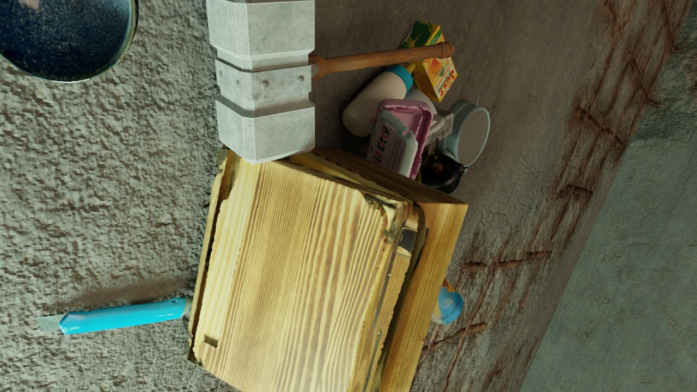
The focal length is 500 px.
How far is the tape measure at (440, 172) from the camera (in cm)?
83.4
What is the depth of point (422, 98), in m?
0.709
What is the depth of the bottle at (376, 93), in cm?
71.6
